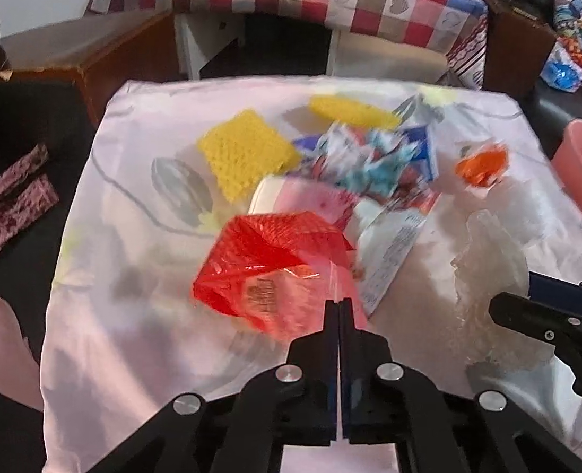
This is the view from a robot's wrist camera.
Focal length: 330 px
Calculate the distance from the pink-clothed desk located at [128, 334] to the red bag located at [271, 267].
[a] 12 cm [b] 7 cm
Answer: [a] 12 cm
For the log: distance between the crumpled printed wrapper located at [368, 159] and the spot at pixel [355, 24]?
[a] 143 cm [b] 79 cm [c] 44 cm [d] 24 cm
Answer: [b] 79 cm
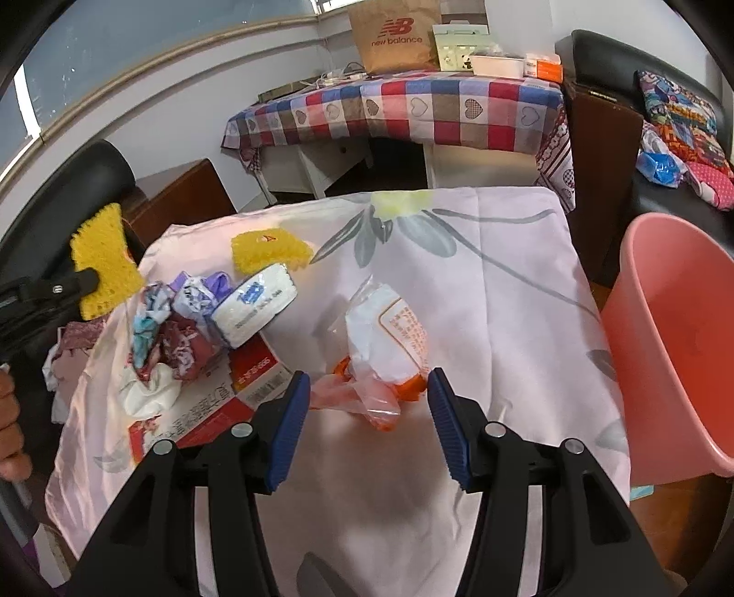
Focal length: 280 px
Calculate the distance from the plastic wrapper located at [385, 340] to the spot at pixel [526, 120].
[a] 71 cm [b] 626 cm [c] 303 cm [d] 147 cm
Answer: [a] 71 cm
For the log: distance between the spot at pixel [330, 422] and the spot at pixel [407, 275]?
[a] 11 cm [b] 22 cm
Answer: [a] 11 cm
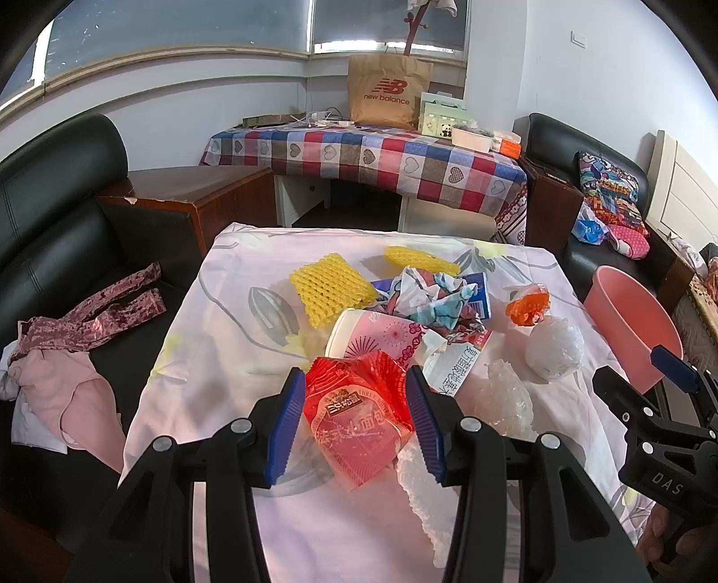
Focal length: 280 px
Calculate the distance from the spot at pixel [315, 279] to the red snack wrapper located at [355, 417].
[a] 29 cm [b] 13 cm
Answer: [b] 13 cm
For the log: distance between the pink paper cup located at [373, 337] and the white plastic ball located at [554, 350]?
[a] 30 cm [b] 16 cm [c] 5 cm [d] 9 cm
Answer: [b] 16 cm
